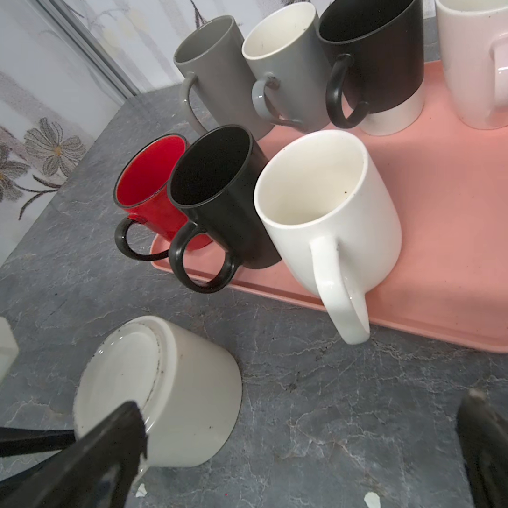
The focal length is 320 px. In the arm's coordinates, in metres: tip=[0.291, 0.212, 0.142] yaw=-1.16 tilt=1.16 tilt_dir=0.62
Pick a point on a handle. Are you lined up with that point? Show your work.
Handle: at (342, 297)
Where the gripper would land, going straight down: (391, 457)
Offset right in the picture ≈ 0.000 m
Offset up in the picture ≈ 0.065 m
Picture right, in the arm's axes = (cos(yaw), sin(yaw)) = (cos(-1.16), sin(-1.16)) = (0.399, -0.917)
Picture up, in the arm's axes = (-sin(yaw), cos(yaw)) = (0.917, 0.399)
Move = offset right * picture right + offset up * picture up = 0.000 * (0.399, -0.917) + 0.065 * (0.917, 0.399) = (0.060, 0.026) m
Target = tip + move = (0.291, 0.212) + (0.060, 0.026) = (0.351, 0.238) m
Distance to move = sqrt(0.060^2 + 0.026^2) = 0.065 m
Lined up (within 0.02 m)? 0.065 >= 0.02, so no
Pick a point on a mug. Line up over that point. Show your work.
Mug: at (310, 178)
Where the gripper would land, going straight down: (391, 457)
Offset right in the picture ≈ -0.017 m
Offset up in the picture ≈ 0.167 m
Picture right, in the arm's axes = (cos(yaw), sin(yaw)) = (cos(-1.16), sin(-1.16)) = (0.399, -0.917)
Picture up, in the arm's axes = (-sin(yaw), cos(yaw)) = (0.917, 0.399)
Move = offset right * picture right + offset up * picture up = -0.017 * (0.399, -0.917) + 0.167 * (0.917, 0.399) = (0.146, 0.082) m
Target = tip + move = (0.291, 0.212) + (0.146, 0.082) = (0.437, 0.294) m
Distance to move = sqrt(0.146^2 + 0.082^2) = 0.167 m
Already lined up (within 0.02 m)? 0.167 >= 0.02, so no
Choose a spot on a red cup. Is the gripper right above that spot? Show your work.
Red cup: at (158, 165)
Where the gripper would land, going straight down: (391, 457)
Offset right in the picture ≈ -0.190 m
Offset up in the picture ≈ 0.254 m
Picture right, in the arm's axes = (cos(yaw), sin(yaw)) = (cos(-1.16), sin(-1.16)) = (0.399, -0.917)
Picture up, in the arm's axes = (-sin(yaw), cos(yaw)) = (0.917, 0.399)
Move = offset right * picture right + offset up * picture up = -0.190 * (0.399, -0.917) + 0.254 * (0.917, 0.399) = (0.157, 0.276) m
Target = tip + move = (0.291, 0.212) + (0.157, 0.276) = (0.448, 0.488) m
Distance to move = sqrt(0.157^2 + 0.276^2) = 0.318 m
Lined up (within 0.02 m)? 0.318 >= 0.02, so no
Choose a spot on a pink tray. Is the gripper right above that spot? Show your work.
Pink tray: at (469, 289)
Where the gripper would land, going straight down: (391, 457)
Offset right in the picture ≈ 0.070 m
Offset up in the picture ≈ 0.087 m
Picture right, in the arm's axes = (cos(yaw), sin(yaw)) = (cos(-1.16), sin(-1.16)) = (0.399, -0.917)
Picture up, in the arm's axes = (-sin(yaw), cos(yaw)) = (0.917, 0.399)
Move = offset right * picture right + offset up * picture up = 0.070 * (0.399, -0.917) + 0.087 * (0.917, 0.399) = (0.108, -0.029) m
Target = tip + move = (0.291, 0.212) + (0.108, -0.029) = (0.399, 0.183) m
Distance to move = sqrt(0.108^2 + (-0.029)^2) = 0.112 m
Lined up (within 0.02 m)? 0.112 >= 0.02, so no
